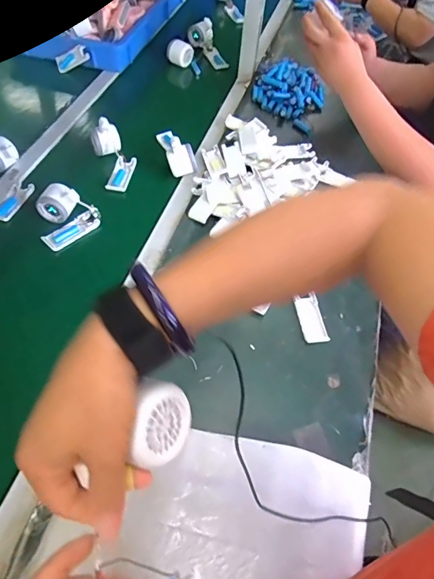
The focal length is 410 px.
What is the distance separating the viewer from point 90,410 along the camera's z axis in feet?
0.725

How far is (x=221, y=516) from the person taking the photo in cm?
51.4

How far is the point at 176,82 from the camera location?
1.156 m

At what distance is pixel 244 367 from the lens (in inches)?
25.36

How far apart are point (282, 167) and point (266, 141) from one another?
107 millimetres

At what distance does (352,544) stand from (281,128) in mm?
884

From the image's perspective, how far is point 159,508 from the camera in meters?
0.512

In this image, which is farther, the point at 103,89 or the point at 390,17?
the point at 390,17

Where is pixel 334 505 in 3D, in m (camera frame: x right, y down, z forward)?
(0.156, 0.287, 0.540)

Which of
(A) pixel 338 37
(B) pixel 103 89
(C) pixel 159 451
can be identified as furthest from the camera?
(B) pixel 103 89

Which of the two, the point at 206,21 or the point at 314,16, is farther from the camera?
the point at 206,21

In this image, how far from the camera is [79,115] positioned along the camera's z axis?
1.009 m

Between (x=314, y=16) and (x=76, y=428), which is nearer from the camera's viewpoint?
(x=76, y=428)

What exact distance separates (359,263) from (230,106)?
2.940ft

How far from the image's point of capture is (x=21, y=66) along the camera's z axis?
115.5 cm

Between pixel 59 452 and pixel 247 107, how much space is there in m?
1.014

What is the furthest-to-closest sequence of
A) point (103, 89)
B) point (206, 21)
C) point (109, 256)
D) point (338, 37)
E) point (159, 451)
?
point (206, 21), point (103, 89), point (109, 256), point (338, 37), point (159, 451)

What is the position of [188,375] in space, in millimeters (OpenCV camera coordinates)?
(-45, 134, 629)

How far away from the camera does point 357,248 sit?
263mm

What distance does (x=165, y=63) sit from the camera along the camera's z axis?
114.9 centimetres

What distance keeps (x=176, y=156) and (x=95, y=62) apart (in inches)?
18.31

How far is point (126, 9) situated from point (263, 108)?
483 millimetres

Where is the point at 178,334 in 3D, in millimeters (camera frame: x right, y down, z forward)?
(-23, 27, 240)
